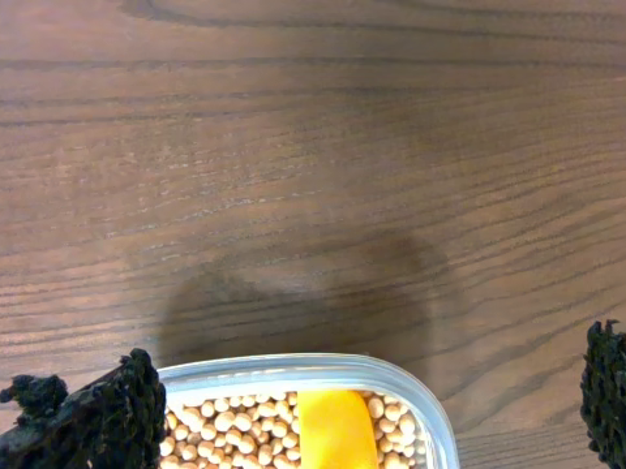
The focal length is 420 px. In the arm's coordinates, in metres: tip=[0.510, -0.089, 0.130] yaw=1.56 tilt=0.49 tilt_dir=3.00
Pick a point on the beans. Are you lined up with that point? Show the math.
Beans: pixel (235, 424)
Spot straight below the gripper: (343, 310)
Offset right in the image ~ -0.047 m
Offset up in the image ~ -0.042 m
Image right, in the arm's axes = (cos(yaw), sin(yaw)) = (cos(1.56), sin(1.56)) = (0.011, 1.000)
Image up, in the arm's axes = (-sin(yaw), cos(yaw)) = (-1.000, 0.011)
Move = offset right * image right + offset up * image up = -0.047 * (0.011, 1.000) + (-0.042) * (-1.000, 0.011) = (0.041, -0.047) m
Goal = tip + move = (0.510, -0.089) + (0.041, -0.047) = (0.551, -0.136) m
Distance to move = sqrt(0.041**2 + (-0.047)**2) = 0.062 m
Lined up (within 0.02 m)? 0.062 >= 0.02, so no
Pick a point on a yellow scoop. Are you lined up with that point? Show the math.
Yellow scoop: pixel (335, 427)
Spot straight below the gripper: (343, 310)
Offset right in the image ~ -0.005 m
Offset up in the image ~ -0.038 m
Image right, in the arm's axes = (cos(yaw), sin(yaw)) = (cos(1.56), sin(1.56)) = (0.011, 1.000)
Image up, in the arm's axes = (-sin(yaw), cos(yaw)) = (-1.000, 0.011)
Move = offset right * image right + offset up * image up = -0.005 * (0.011, 1.000) + (-0.038) * (-1.000, 0.011) = (0.038, -0.005) m
Goal = tip + move = (0.510, -0.089) + (0.038, -0.005) = (0.548, -0.094) m
Distance to move = sqrt(0.038**2 + (-0.005)**2) = 0.038 m
Lined up (within 0.02 m)? 0.038 >= 0.02, so no
